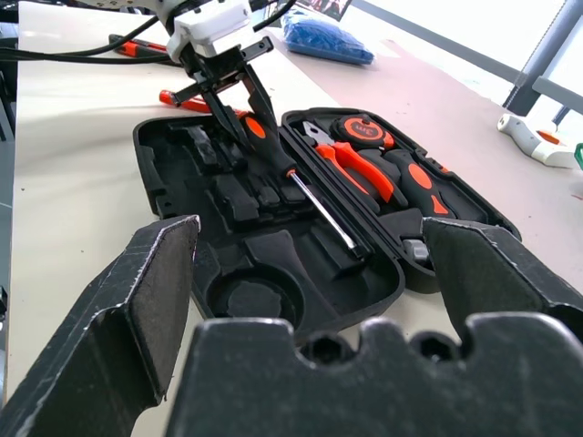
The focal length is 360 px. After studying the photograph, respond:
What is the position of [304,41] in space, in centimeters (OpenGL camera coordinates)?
(3.2, 30.4, -62.8)

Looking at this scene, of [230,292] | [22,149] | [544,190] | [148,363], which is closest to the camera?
[148,363]

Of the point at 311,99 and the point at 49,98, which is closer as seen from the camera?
the point at 49,98

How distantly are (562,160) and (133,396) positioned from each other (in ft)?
2.11

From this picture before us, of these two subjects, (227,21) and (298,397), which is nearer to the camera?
(298,397)

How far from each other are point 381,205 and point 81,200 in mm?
249

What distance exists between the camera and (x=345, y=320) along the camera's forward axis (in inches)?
8.59

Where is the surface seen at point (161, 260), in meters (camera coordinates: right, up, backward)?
(-0.025, -0.009, -0.072)

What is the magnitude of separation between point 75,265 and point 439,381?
24.0 centimetres

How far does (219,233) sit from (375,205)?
0.13 m

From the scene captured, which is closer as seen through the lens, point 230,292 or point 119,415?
point 119,415

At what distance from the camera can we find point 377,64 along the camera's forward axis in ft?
2.44

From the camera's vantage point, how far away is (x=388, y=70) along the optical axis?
0.72 meters

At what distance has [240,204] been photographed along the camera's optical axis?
275 millimetres

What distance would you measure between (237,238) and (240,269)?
0.122ft

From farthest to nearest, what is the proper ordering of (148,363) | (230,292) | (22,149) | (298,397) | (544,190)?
(544,190), (22,149), (230,292), (148,363), (298,397)

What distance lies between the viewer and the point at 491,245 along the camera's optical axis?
7.2cm

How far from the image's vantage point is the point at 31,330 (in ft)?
0.62

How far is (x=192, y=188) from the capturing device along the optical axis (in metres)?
0.30

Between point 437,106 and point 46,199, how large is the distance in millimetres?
586

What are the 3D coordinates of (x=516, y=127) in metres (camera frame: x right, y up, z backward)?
(0.360, 0.137, -0.559)

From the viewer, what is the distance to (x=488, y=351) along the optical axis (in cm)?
4.5

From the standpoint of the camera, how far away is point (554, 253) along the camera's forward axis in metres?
0.36
